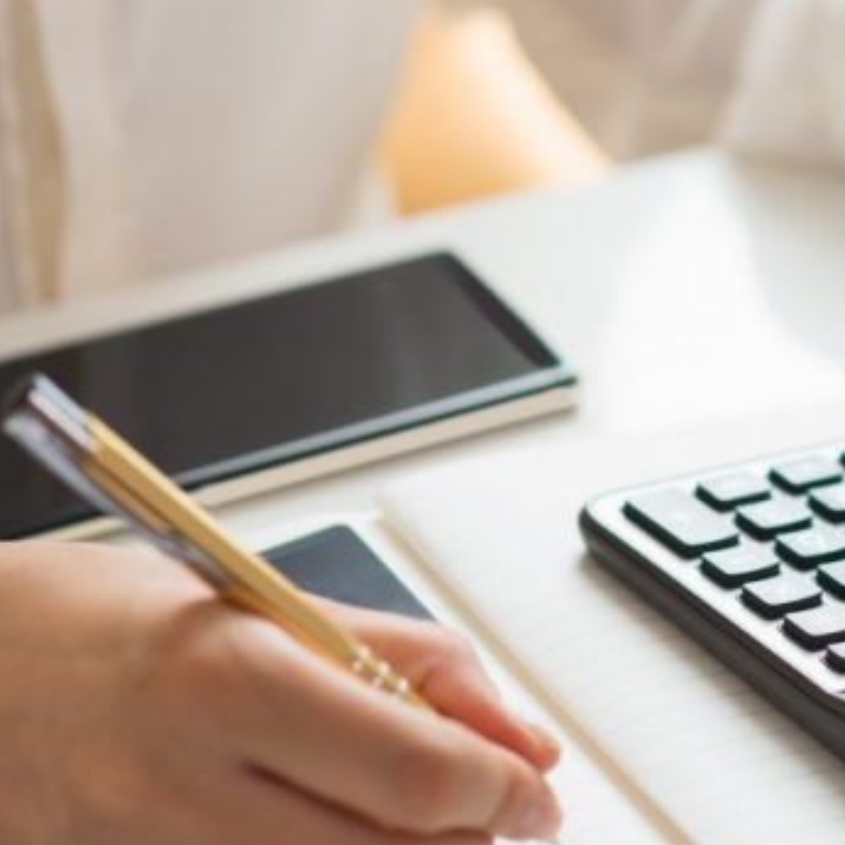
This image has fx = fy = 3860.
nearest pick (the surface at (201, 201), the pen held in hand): the pen held in hand
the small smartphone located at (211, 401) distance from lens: 29.9 inches
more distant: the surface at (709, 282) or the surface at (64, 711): the surface at (709, 282)
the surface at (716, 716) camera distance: 25.4 inches
